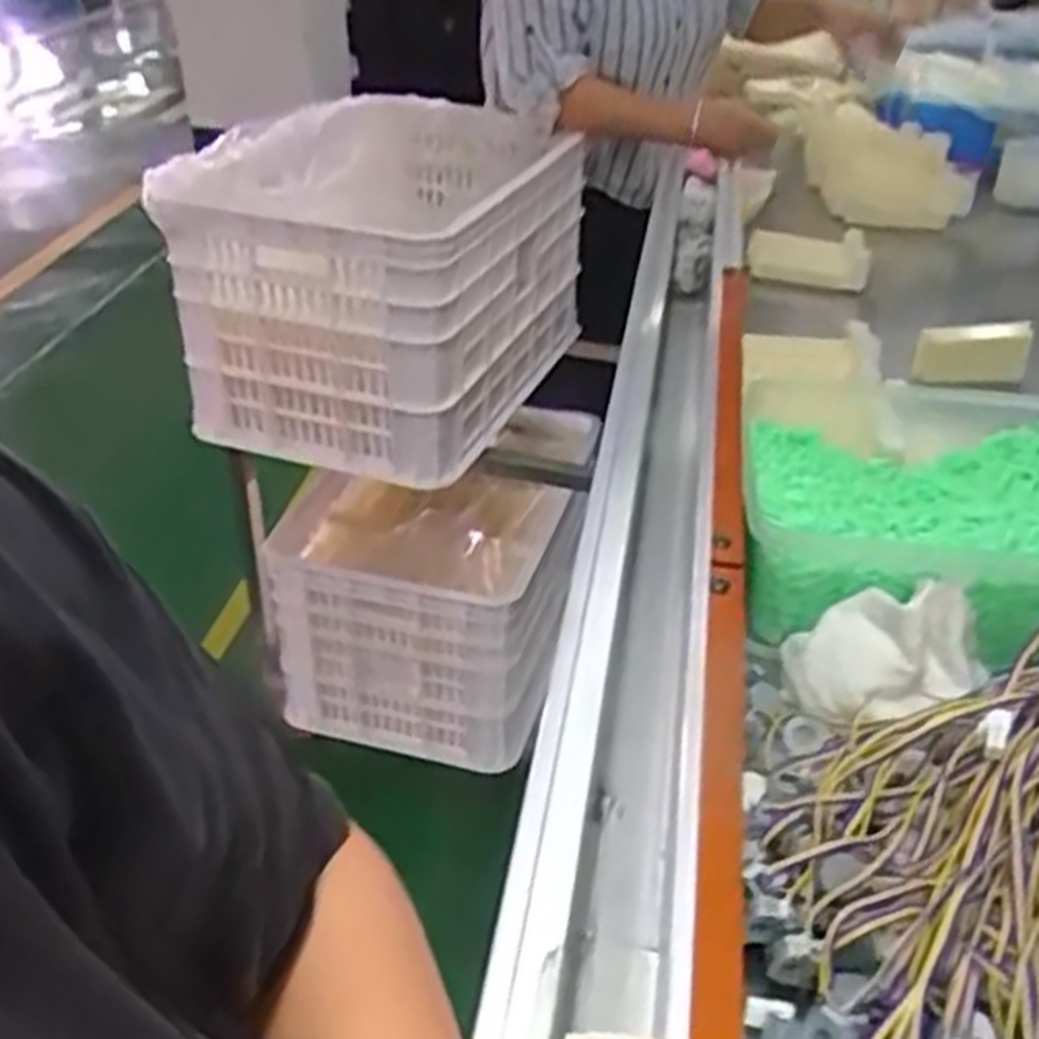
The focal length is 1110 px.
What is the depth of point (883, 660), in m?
0.673
